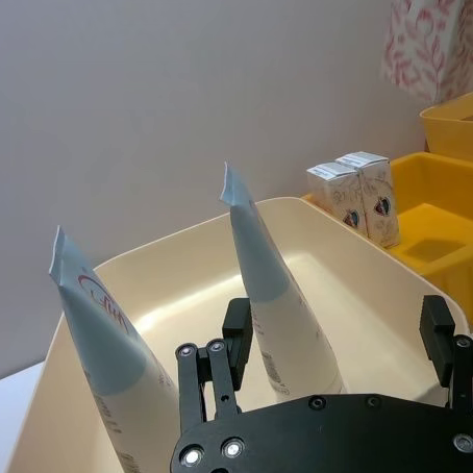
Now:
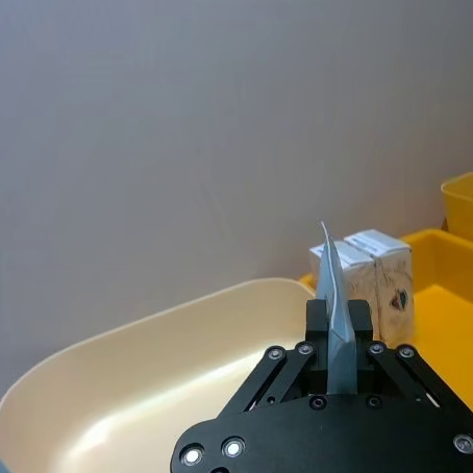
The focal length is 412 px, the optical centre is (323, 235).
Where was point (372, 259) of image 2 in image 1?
[355, 170]
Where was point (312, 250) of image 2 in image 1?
[308, 170]
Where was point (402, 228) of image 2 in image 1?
[389, 154]
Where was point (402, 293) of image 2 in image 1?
[384, 200]
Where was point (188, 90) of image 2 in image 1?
[193, 38]
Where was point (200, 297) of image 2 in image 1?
[218, 216]
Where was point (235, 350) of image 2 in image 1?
hidden
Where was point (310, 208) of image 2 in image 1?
[306, 137]
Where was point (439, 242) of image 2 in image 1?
[423, 162]
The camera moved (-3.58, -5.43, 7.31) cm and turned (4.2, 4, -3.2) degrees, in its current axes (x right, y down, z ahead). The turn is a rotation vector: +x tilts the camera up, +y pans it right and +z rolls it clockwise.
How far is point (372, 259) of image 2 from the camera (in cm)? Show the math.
Same point in image 1: (355, 170)
Lens distortion: small
Corrected for the turn = (355, 170) rotated by (-4.2, -4, 3.2) degrees = (329, 202)
Shift in y = 202 - 259 = -57 px
Pixels from centre = 202 - 235 = -33 px
Depth = (focal length · move down - pixels from centre · move ahead) / shift = (412 · (-5.43) - (-33) · 7.31) / (-57) = (-2237.16 - (-241.23)) / (-57) = -1995.93 / (-57) = 35.0 cm
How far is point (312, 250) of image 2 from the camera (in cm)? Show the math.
Same point in image 1: (308, 170)
Lens distortion: small
Corrected for the turn = (308, 170) rotated by (-4.2, -4, 3.2) degrees = (282, 199)
Shift in y = 199 - 250 = -51 px
Pixels from centre = 199 - 235 = -36 px
Depth = (focal length · move down - pixels from centre · move ahead) / shift = (412 · (-5.43) - (-36) · 7.31) / (-51) = (-2237.16 - (-263.16)) / (-51) = -1974 / (-51) = 38.7 cm
